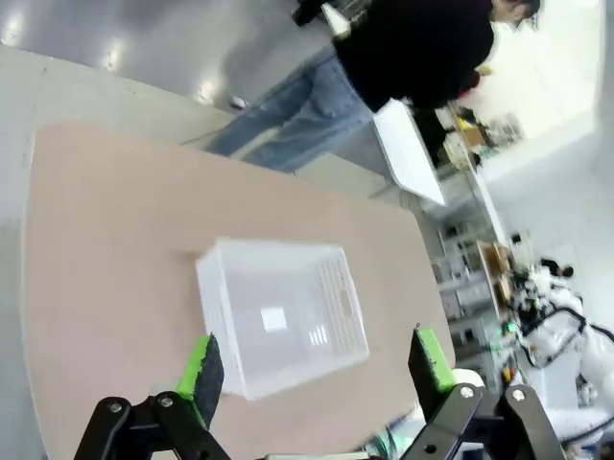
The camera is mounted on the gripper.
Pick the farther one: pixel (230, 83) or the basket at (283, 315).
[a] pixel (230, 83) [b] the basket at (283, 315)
a
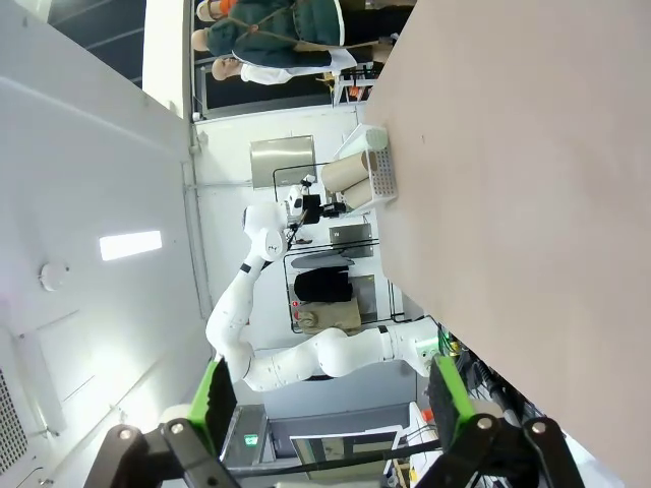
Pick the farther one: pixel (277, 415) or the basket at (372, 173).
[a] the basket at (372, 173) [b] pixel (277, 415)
b
